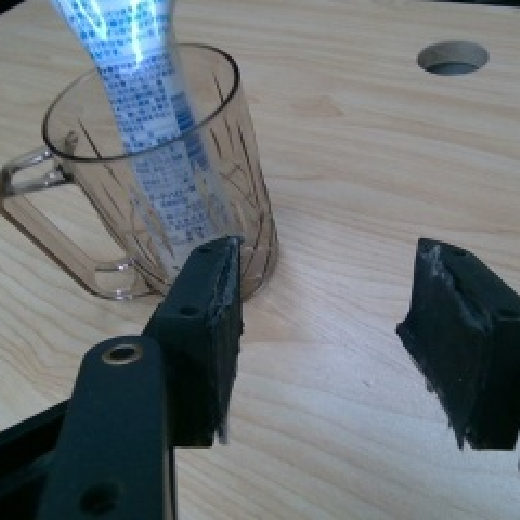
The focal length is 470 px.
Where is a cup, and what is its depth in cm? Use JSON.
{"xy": [228, 196], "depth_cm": 19.5}
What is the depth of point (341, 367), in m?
0.203
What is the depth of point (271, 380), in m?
0.204
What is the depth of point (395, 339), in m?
0.207
